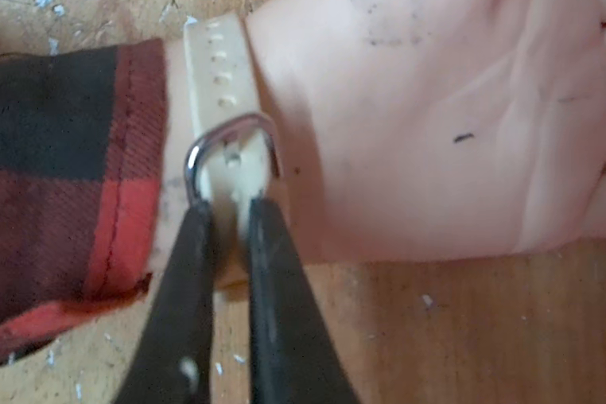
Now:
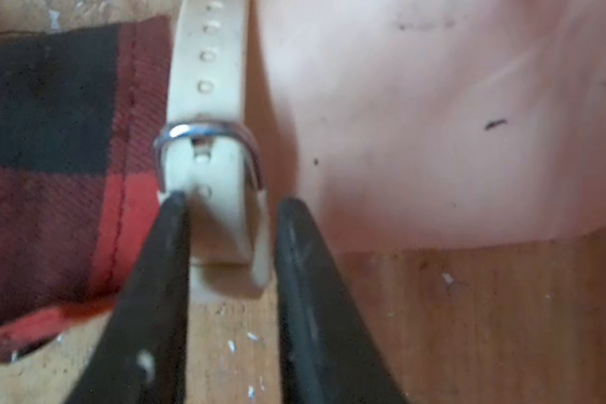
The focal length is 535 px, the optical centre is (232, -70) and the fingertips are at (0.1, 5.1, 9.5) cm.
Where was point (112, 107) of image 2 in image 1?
[110, 117]
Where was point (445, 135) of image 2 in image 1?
[417, 147]
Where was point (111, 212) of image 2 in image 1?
[107, 216]
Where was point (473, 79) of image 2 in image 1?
[441, 93]
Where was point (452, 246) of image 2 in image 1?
[426, 257]
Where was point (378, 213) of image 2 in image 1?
[355, 221]
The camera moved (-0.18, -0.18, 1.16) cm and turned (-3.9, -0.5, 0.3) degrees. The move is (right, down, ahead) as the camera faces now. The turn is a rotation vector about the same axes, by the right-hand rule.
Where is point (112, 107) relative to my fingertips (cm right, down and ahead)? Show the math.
Same point in image 1: (110, 117)
Lens distortion: small, but non-square pixels can throw off triangulation
Depth ≈ 10.5 cm
Right of the camera ≈ -2.3 cm
Down from the camera ≈ 3.2 cm
Offset = (right, down, depth) − fingertips = (-2.3, 3.2, 10.5) − (0.1, 5.1, 9.5) = (-2.4, -1.9, 1.0) cm
If I closed now, would that point be between the fingertips? no
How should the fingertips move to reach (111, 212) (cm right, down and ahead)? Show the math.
Same point in image 1: (107, 216)
Lens distortion: small
Without the rotation = (107, 216) rotated by (3.9, 0.5, -0.3) degrees = (117, 171)
Parallax in y = 171 − 212 = -41 px
Pixels from centre = 171 − (-70) = 241 px
Depth = (focal length × move down − pixels from centre × move ahead) ÷ parallax = (535 × (-0.18) − 241 × 1.16) ÷ (-41) = (-96.3 − 279.56) ÷ (-41) = -375.86 ÷ (-41) = 9.2 cm
Right of the camera ≈ -2.1 cm
Down from the camera ≈ 4.5 cm
Offset = (right, down, depth) − fingertips = (-2.1, 4.5, 9.2) − (0.1, 5.1, 9.5) = (-2.2, -0.6, -0.3) cm
If I closed now, would that point be between the fingertips? maybe
